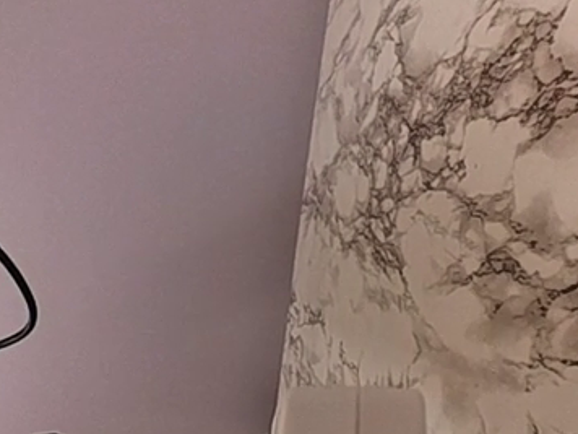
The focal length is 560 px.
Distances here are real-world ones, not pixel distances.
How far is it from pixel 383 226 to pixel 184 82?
0.454m

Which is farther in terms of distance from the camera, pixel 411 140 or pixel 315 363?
pixel 315 363

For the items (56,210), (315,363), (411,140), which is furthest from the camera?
(56,210)

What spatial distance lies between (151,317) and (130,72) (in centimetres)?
33.7

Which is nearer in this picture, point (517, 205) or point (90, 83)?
point (517, 205)

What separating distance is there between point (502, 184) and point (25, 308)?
2.217 feet

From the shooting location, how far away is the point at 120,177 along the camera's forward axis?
0.736 m

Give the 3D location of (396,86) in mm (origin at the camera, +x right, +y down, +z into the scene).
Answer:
(80, -98, 406)

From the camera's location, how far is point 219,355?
75.8cm

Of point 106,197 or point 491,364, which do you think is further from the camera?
point 106,197

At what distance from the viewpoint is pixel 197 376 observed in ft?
2.477

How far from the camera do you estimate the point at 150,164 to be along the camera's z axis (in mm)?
743

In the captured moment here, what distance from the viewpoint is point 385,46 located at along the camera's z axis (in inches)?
17.67

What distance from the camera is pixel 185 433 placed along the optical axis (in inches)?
29.73

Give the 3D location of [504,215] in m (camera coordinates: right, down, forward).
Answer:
(0.097, -0.001, 0.241)

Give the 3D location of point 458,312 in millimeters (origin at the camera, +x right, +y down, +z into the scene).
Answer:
(85, 48, 270)

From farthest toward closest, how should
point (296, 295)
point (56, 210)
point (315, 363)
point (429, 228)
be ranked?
point (56, 210) > point (296, 295) > point (315, 363) > point (429, 228)

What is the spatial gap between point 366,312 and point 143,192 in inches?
16.93

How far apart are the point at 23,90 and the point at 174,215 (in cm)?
28.2

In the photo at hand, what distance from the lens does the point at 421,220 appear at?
13.17 inches

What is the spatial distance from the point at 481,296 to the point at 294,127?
552 millimetres

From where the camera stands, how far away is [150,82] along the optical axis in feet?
2.441

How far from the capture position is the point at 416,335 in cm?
31.8
